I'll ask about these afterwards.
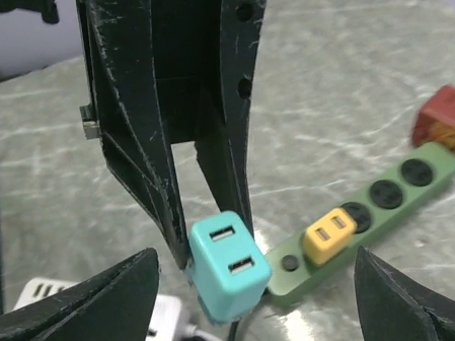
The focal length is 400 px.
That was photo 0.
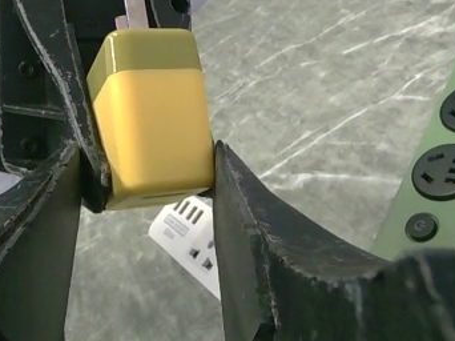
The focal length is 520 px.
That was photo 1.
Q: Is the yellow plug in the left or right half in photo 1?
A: Left.
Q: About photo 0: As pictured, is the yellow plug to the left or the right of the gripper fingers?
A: Right.
